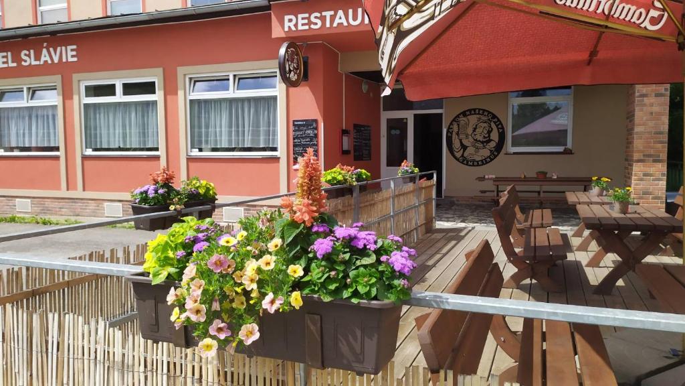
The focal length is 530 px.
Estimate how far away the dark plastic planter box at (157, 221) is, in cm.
421.1
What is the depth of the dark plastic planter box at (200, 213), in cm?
481.6
